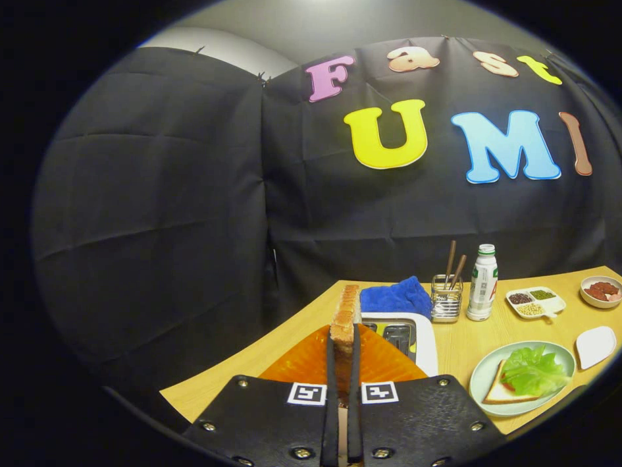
What is the distance between the toaster at (424, 346) and the blue cloth at (396, 298), measured point to point? -> Somewhere around 337 millimeters.
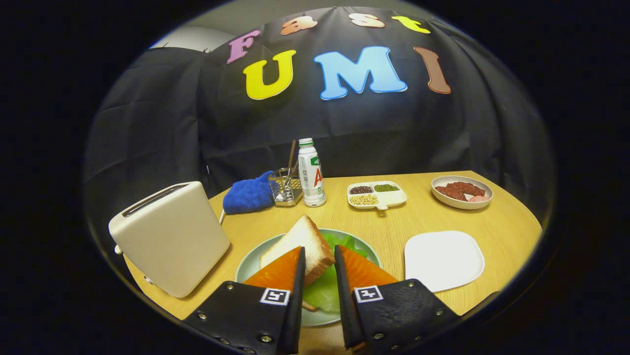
What is the distance between the table at (393, 222) and the white bottle at (311, 173), measured point to point? -> Somewhere around 246 millimeters.
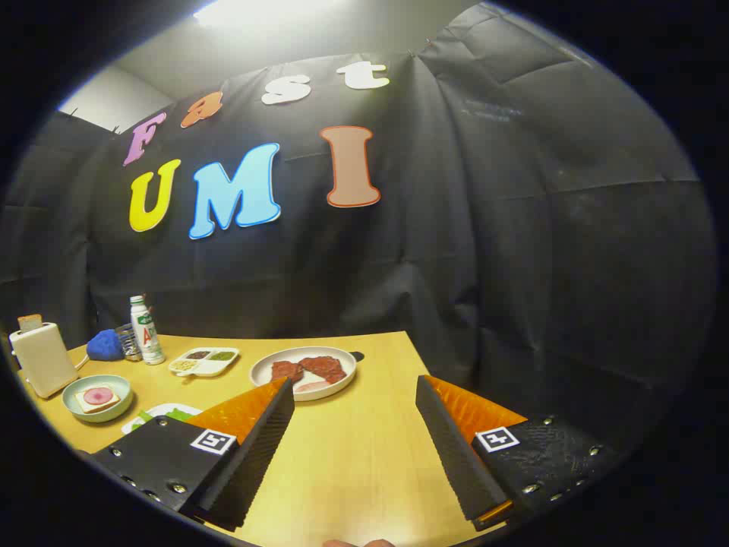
What is the distance between the spot at pixel (423, 358) and the spot at pixel (354, 102), measured point to point? -> Somewhere around 991 millimeters.
